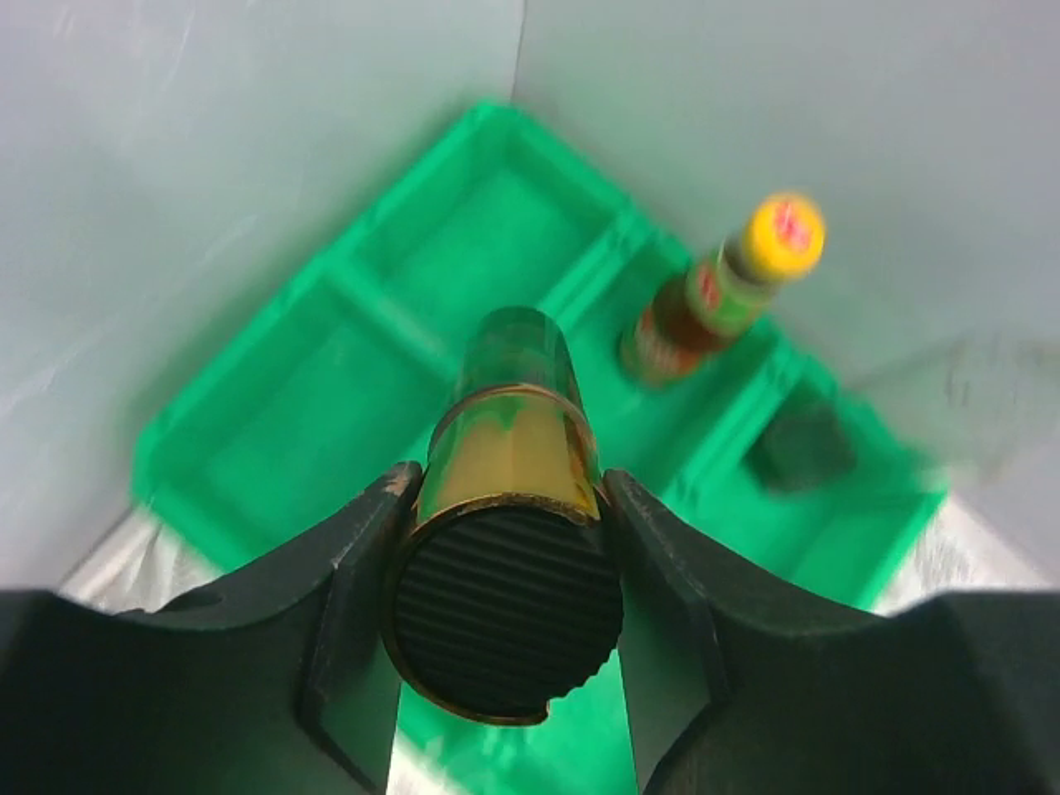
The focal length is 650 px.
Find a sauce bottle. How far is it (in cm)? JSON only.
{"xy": [708, 305], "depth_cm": 31.7}
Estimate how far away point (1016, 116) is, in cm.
26.0
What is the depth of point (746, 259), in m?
0.280
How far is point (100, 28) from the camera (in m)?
0.193
